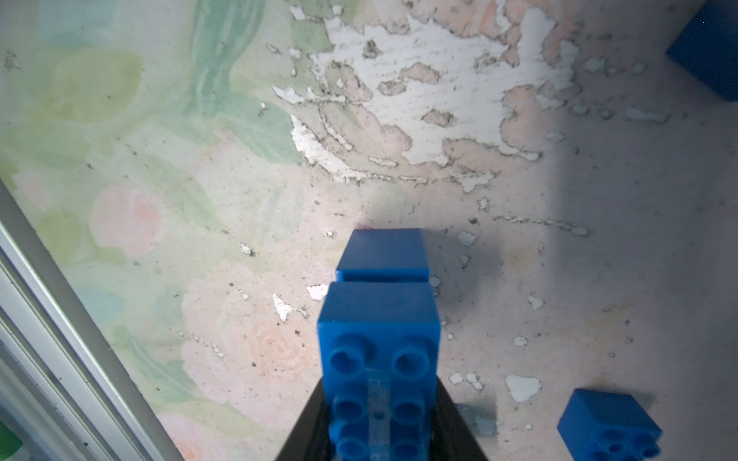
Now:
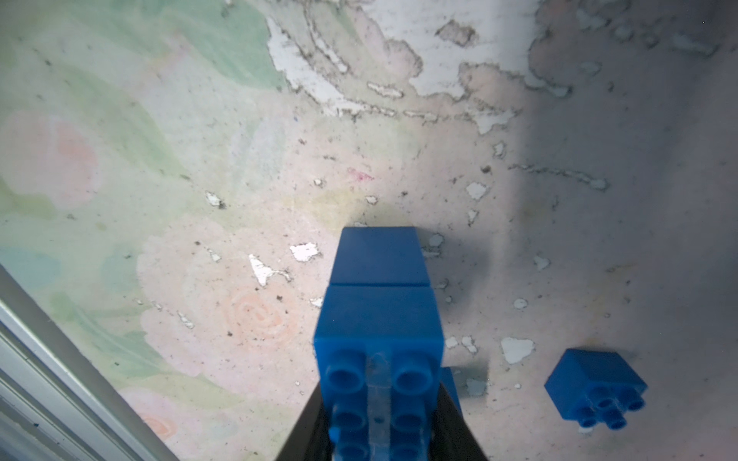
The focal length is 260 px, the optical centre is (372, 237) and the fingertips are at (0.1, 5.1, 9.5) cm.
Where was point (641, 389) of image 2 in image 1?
[656, 435]
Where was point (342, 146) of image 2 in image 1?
[349, 205]
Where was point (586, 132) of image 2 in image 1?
[561, 187]
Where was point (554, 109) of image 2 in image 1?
[528, 170]
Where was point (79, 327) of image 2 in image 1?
[131, 355]
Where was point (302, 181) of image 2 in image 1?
[317, 233]
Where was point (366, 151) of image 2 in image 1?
[369, 209]
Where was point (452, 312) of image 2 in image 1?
[454, 348]
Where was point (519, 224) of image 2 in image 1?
[509, 267]
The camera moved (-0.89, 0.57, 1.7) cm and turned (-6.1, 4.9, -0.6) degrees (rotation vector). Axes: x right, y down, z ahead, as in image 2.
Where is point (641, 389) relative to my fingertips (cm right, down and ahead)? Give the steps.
Same point in image 1: (656, 435)
Lens distortion: small
Without the rotation = (656, 435) rotated by (6.1, -4.9, 0.6) degrees = (593, 384)
Disparity in x = 593 - 641 = -48 px
Pixels from centre = 593 - 372 = 221 px
Depth = (focal length * move right - pixels from centre * move ahead) / disparity = (260 * (-0.89) - 221 * 1.7) / (-48) = (-231.4 - 375.7) / (-48) = -607.1 / (-48) = 12.6 cm
Right of the camera: about 13.1 cm
Down from the camera: about 6.9 cm
From the fingertips = (right, down, depth) - fingertips = (13.1, 6.9, 12.6) - (0.1, 5.1, 9.5) = (13.0, 1.8, 3.1) cm
Between the fingers? no
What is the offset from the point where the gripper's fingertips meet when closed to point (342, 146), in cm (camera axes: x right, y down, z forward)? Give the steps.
Same point in image 1: (349, 205)
Lens distortion: small, but non-square pixels can throw off triangulation
Estimated depth: about 9.7 cm
Right of the camera: about -1.1 cm
Down from the camera: about -3.2 cm
From the fingertips = (right, down, depth) - fingertips = (-1.1, -3.2, 9.7) - (0.1, 5.1, 9.5) = (-1.2, -8.3, 0.2) cm
Between the fingers? no
